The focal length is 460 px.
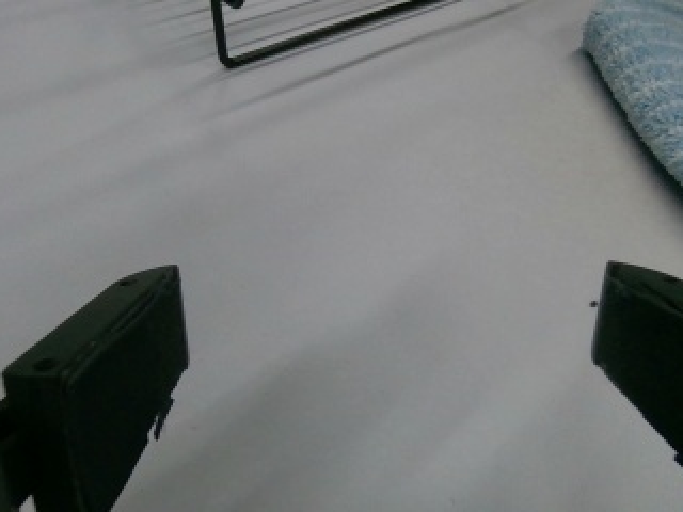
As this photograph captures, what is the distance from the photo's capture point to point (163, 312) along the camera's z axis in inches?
3.31

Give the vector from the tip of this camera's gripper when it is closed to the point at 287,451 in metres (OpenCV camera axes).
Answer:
(-0.025, 0.046, 0.013)

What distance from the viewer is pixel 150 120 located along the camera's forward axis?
7.62 inches

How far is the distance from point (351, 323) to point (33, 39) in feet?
0.664

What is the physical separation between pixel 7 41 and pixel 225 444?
0.212 meters

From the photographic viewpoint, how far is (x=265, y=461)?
4.90 inches

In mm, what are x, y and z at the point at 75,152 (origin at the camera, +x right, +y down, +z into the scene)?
(-103, -40, 179)

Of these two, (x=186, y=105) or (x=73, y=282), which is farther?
(x=186, y=105)

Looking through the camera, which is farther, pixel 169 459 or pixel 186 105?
pixel 186 105

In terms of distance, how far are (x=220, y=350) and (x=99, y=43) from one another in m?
0.171

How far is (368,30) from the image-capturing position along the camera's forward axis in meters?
0.249

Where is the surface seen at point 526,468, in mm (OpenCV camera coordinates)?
(52, 60, 130)

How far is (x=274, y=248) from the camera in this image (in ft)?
0.537

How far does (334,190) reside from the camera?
182 millimetres

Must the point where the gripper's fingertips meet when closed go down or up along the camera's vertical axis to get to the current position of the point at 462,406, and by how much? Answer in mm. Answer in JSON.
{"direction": "down", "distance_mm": 38}

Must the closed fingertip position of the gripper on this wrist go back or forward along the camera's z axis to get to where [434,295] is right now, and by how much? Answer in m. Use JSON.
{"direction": "forward", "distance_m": 0.046}

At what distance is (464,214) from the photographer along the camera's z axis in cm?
18.2

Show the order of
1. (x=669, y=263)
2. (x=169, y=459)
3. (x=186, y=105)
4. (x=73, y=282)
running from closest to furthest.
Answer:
(x=169, y=459)
(x=73, y=282)
(x=669, y=263)
(x=186, y=105)

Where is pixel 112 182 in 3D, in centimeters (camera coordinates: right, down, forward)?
(-8.6, -2.8, 17.3)

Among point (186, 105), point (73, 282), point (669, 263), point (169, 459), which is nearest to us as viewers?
point (169, 459)

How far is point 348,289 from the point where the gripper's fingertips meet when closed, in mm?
45

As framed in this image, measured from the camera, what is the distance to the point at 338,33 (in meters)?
0.245

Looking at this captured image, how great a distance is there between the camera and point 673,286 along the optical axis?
7.9 centimetres

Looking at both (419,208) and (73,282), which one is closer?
(73,282)

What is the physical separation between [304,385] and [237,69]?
0.509 feet

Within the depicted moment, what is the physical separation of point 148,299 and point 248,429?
0.064 metres

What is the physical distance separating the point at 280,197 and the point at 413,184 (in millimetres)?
54
